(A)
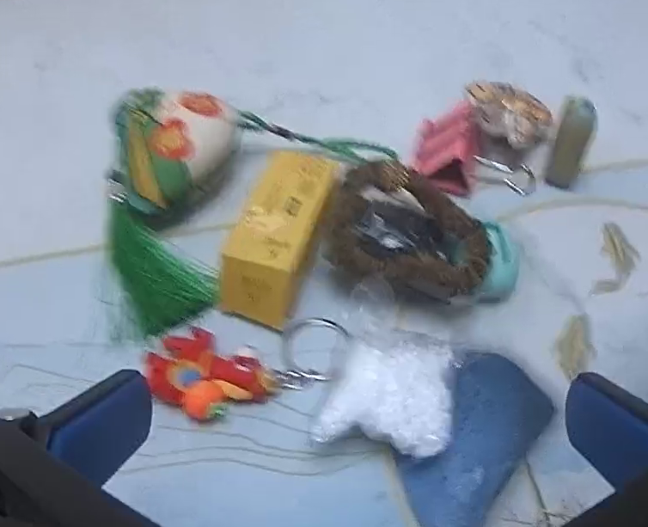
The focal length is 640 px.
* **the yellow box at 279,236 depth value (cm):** 26.2
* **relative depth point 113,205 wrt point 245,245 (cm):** 4.3
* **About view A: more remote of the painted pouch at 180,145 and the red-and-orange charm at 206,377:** painted pouch
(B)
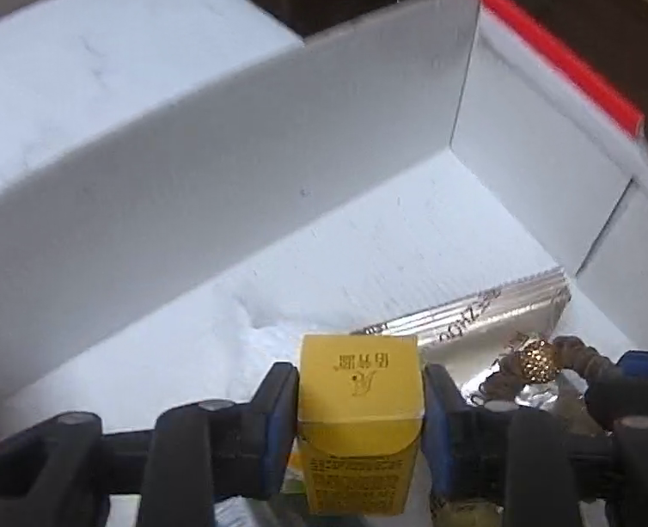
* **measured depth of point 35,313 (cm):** 23.9
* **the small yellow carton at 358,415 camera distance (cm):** 14.4
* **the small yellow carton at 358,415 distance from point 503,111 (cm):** 19.0
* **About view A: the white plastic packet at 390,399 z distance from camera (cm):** 22.7
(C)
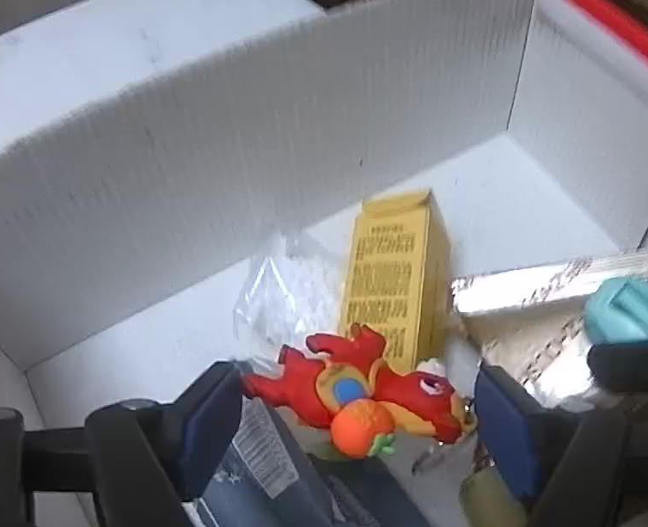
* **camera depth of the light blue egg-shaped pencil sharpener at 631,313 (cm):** 18.9
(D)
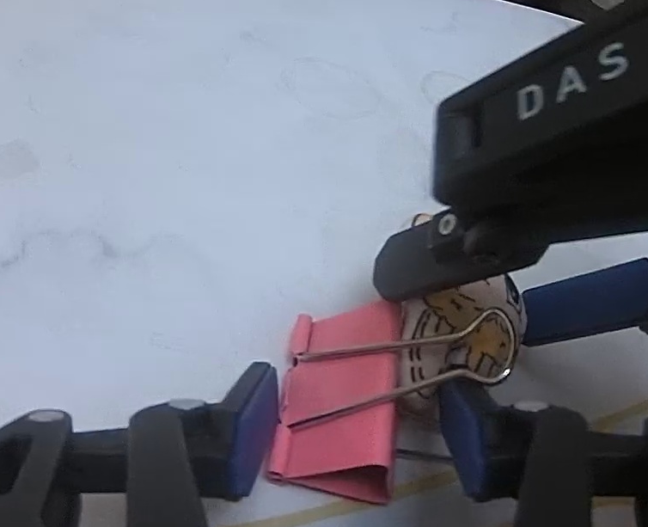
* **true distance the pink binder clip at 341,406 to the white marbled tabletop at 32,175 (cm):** 12.5
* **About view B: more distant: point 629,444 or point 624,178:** point 624,178
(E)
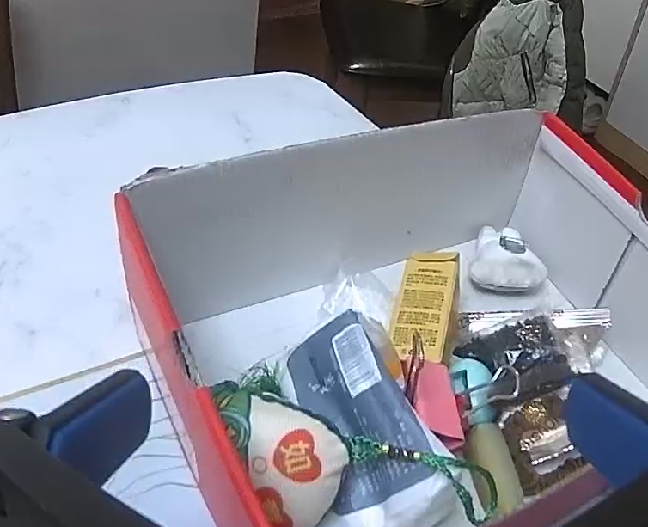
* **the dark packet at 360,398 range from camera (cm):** 28.8
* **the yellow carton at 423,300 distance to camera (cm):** 35.8
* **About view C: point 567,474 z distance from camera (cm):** 7.9
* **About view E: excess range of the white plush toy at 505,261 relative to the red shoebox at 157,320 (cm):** 15.3
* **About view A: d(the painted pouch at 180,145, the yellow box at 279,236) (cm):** 7.0
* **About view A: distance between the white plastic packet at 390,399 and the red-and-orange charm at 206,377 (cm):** 7.1
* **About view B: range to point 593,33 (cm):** 151.5
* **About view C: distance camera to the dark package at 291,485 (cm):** 17.3
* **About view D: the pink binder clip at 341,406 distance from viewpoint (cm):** 15.6
